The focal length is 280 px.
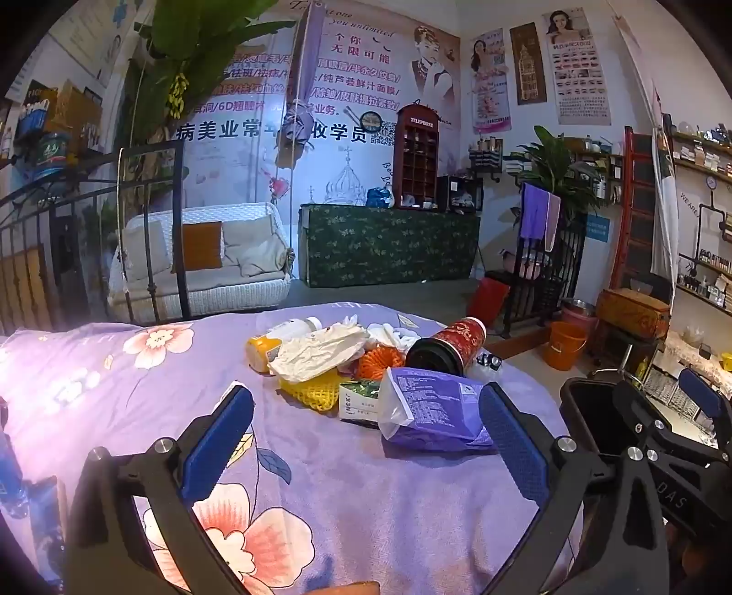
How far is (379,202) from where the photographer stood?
2.74 meters

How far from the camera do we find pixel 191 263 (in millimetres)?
1574

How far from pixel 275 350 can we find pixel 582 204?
2494 millimetres

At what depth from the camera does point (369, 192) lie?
9.171ft

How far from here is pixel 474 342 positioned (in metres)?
0.42

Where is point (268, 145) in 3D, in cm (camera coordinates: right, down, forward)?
(-94.3, -154.0, 223.0)

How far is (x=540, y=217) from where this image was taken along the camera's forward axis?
1451 mm

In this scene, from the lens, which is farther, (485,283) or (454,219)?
(454,219)

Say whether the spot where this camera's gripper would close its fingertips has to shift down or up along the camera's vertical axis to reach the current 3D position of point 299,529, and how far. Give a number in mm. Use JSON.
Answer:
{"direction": "down", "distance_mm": 148}

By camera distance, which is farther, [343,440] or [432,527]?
[343,440]

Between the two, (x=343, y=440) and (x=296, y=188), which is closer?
(x=343, y=440)

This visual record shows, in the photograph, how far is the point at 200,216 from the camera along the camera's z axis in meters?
1.61

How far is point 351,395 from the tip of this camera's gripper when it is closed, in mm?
199

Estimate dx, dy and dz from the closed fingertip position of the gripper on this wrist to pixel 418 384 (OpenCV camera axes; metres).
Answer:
(0.054, 0.046, 0.153)

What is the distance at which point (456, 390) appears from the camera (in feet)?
0.96

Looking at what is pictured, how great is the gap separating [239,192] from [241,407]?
2718 millimetres

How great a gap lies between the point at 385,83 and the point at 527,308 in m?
2.75

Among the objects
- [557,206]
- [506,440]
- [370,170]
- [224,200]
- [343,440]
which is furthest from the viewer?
[370,170]

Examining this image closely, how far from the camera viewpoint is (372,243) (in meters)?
2.53

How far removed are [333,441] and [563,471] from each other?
0.27 metres

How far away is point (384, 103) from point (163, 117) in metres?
2.25

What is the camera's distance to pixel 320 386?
34.9 centimetres

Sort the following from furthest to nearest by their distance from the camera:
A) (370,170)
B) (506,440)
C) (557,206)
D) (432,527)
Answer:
(370,170) > (557,206) > (432,527) > (506,440)

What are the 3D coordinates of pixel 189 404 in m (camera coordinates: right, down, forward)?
(-0.243, 0.132, 0.310)

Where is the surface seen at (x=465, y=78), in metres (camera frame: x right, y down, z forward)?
(1.288, -2.995, 2.591)

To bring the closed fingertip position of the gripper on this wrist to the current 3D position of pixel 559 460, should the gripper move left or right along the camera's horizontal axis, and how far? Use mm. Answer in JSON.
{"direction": "right", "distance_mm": 54}

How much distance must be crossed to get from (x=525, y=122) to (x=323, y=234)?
94.46 inches
